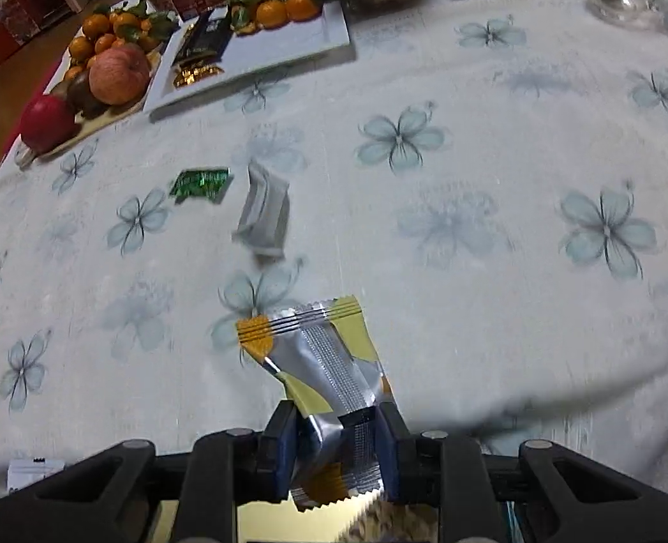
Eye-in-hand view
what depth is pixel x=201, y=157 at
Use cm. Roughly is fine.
About 45 cm.
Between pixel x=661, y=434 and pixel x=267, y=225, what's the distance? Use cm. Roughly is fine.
Looks like 30 cm.
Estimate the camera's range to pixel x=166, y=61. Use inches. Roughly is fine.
It's 22 in away.
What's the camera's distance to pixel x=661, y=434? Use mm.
Approximately 217 mm.
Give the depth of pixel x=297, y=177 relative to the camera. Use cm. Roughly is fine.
I'd estimate 39 cm.
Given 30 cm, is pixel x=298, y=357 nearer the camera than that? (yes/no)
Yes.
